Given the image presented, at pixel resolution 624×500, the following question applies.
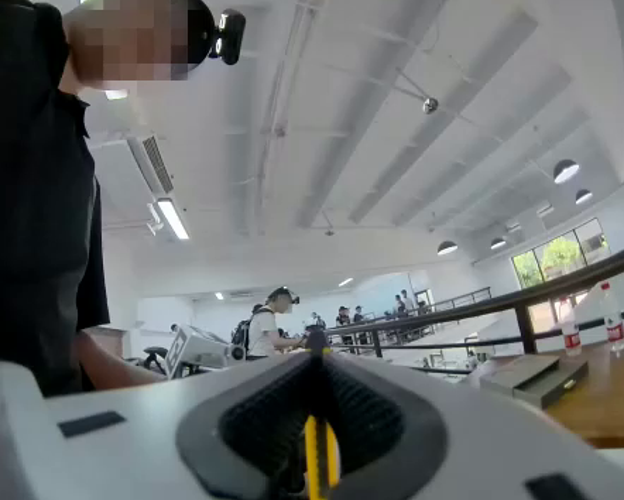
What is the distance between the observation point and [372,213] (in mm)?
5230

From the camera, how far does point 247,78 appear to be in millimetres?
1859

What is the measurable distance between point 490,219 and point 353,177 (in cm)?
518.9

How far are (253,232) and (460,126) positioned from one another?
4605mm

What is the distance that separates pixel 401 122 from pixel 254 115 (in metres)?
2.21

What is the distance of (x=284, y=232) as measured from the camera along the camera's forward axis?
16.333 ft

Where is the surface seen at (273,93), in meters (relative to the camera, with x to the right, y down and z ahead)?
(-0.436, -1.678, 1.981)

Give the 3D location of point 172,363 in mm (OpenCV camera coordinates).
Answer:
(-175, 141, 222)

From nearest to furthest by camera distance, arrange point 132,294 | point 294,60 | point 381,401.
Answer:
1. point 381,401
2. point 294,60
3. point 132,294

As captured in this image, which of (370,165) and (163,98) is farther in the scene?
(370,165)

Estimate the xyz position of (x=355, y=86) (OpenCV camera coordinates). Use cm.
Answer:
(51.4, -204.8, 224.2)

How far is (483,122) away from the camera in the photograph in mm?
2779

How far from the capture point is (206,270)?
4311 mm

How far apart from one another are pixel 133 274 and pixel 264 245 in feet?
9.61

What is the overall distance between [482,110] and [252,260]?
531.8 centimetres

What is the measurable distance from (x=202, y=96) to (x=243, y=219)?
8.557 feet

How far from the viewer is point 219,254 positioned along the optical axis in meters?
4.47

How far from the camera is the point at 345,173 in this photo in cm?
373.9

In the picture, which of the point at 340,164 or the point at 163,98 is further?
the point at 340,164

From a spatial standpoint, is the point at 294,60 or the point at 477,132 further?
the point at 477,132

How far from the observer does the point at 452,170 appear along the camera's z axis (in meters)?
4.05

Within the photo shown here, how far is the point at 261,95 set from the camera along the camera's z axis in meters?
1.99

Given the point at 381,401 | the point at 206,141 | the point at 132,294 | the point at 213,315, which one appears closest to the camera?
the point at 381,401
